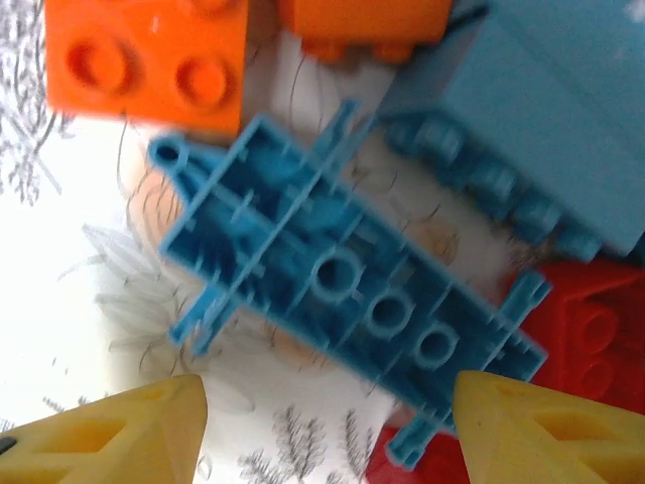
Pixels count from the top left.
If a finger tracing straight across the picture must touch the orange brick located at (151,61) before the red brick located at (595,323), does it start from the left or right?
left
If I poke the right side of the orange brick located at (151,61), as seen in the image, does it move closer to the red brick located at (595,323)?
no
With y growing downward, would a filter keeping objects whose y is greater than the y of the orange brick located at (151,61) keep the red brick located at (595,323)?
yes
